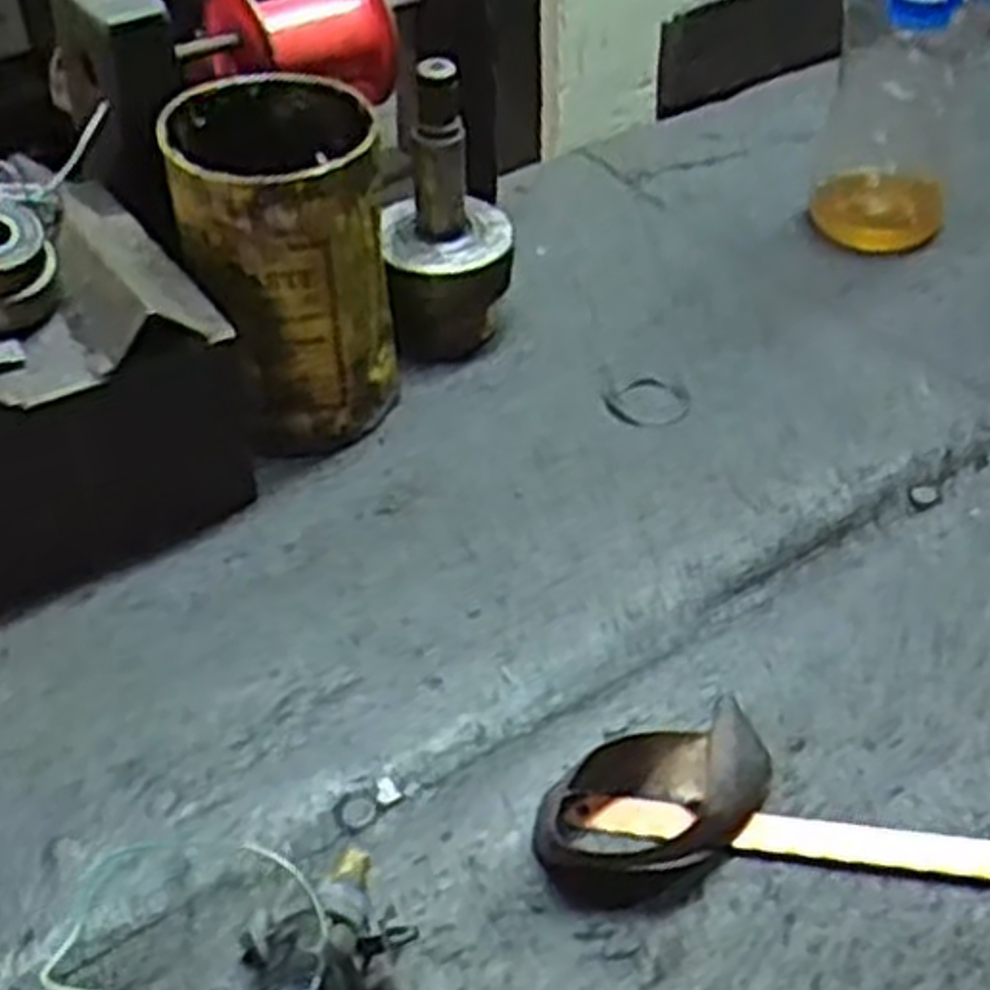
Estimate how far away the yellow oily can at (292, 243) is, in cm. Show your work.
Opposite edges: (251, 73), (333, 454)
True span ≈ 14.3 cm
Span in the image = √((333 − 251)² + (454 − 73)²) = 390 px
Focal length ≈ 1320 px
Depth = focal length × true span ÷ span in the image = 1320 × 14.3 ÷ 390 = 48.4 cm
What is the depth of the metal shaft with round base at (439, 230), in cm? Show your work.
Opposite edges: (417, 61), (466, 360)
True span ≈ 11.8 cm
Span in the image = √((466 − 417)² + (360 − 61)²) = 303 px
Depth = focal length × true span ÷ span in the image = 1320 × 11.8 ÷ 303 = 51.4 cm
